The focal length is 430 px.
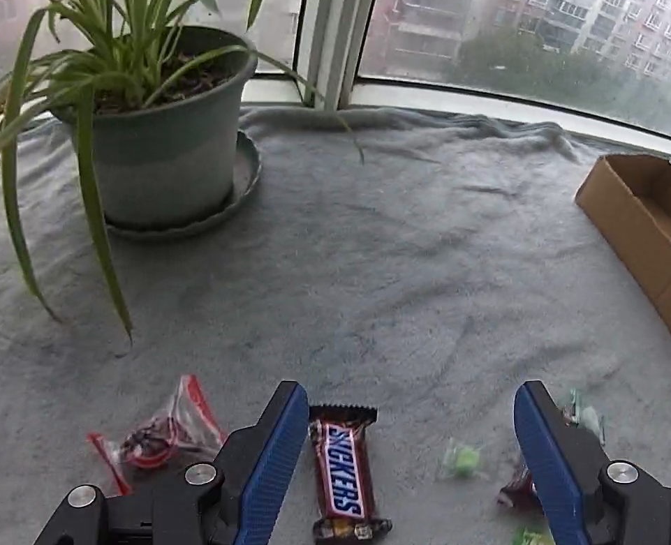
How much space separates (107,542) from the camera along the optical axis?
0.061 metres

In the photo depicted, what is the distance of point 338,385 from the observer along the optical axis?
0.248 m

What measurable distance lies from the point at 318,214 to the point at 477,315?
144 millimetres

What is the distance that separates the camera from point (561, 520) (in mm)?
64

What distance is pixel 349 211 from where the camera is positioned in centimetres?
34.4

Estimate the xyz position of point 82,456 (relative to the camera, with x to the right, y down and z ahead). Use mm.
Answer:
(-149, 100, 197)

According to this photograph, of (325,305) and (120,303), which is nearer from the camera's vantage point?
(120,303)

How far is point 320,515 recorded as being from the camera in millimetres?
198

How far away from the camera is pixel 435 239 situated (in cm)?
33.4

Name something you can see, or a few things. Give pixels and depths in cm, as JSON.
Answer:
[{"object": "potted spider plant", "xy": [162, 122], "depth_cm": 22.0}, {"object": "red bag", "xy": [162, 436], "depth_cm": 18.5}]

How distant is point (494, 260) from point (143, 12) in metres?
0.311

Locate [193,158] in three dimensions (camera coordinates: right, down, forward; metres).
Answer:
(-0.093, -0.072, 0.261)

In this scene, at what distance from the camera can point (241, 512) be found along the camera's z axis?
0.069m

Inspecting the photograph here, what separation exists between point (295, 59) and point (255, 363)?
32.1 cm

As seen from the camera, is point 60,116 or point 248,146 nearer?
point 60,116

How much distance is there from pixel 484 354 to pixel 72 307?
0.934 ft

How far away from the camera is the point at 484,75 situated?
1.525 ft

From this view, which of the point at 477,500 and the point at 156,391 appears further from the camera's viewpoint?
the point at 156,391
